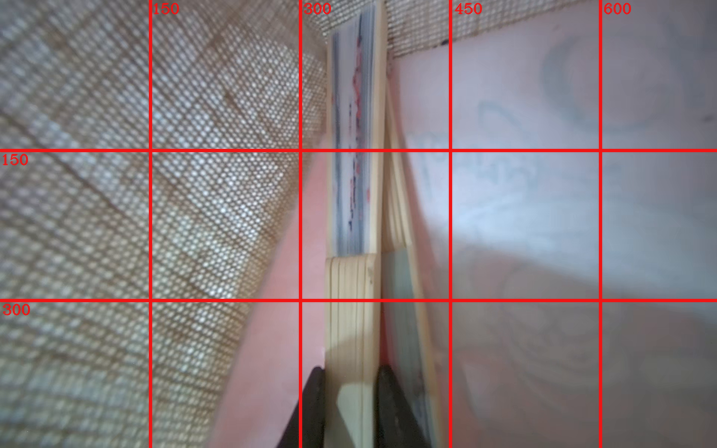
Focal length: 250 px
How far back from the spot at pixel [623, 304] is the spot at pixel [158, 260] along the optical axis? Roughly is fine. Around 25 millimeters.
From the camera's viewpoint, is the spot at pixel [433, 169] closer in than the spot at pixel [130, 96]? No.
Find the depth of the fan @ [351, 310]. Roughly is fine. Around 101 millimeters.
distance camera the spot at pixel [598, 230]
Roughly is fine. Around 75 millimeters.
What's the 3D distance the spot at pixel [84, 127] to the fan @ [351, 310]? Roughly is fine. Around 100 millimeters.
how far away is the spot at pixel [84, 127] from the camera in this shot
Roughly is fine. Around 72 millimeters.
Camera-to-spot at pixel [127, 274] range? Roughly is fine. Around 90 millimeters.
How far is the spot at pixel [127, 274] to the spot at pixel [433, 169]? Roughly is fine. Around 123 millimeters.
